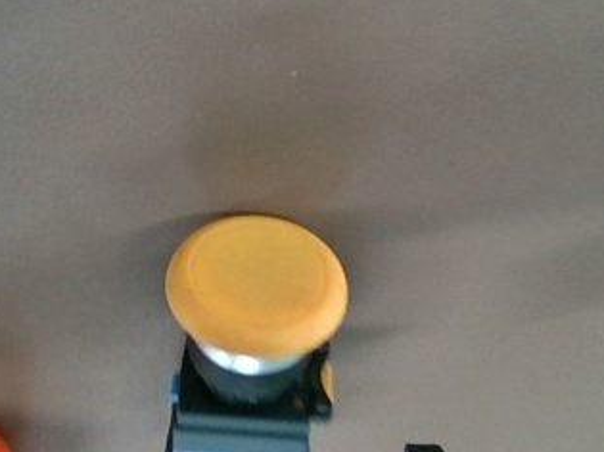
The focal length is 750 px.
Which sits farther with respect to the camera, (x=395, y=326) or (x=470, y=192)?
(x=395, y=326)

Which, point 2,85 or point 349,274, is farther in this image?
point 349,274

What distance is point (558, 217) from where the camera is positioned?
175mm

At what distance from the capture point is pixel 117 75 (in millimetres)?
149

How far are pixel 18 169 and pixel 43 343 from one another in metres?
0.06

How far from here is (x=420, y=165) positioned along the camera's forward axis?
16.5 centimetres

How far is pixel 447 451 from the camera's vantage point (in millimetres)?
231

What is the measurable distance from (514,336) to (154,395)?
0.330 feet

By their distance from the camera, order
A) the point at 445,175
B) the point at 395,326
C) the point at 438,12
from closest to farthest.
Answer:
1. the point at 438,12
2. the point at 445,175
3. the point at 395,326

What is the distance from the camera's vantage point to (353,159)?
164 millimetres

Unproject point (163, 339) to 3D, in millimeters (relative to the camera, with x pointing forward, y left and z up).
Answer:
(199, 37, -30)

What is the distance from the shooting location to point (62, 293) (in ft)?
0.61

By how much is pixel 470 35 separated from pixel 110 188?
0.09 meters

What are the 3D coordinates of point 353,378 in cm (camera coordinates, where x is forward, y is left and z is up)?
(21.0, -1.4, -4.2)

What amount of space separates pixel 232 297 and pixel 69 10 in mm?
66

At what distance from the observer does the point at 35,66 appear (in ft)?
0.48

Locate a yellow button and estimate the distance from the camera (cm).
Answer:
(254, 295), 15.4 cm

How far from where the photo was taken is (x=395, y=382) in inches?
8.32
